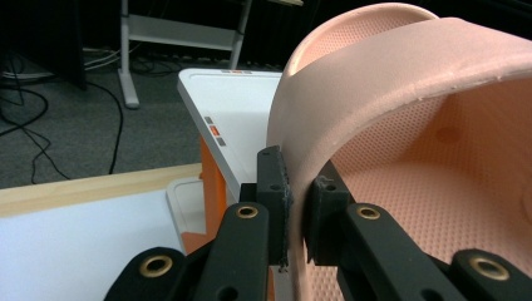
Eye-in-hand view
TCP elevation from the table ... 22.2 cm
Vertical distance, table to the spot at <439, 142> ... 22.2 cm
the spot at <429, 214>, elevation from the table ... 19.1 cm
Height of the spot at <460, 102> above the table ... 25.0 cm
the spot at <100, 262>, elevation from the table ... 0.0 cm
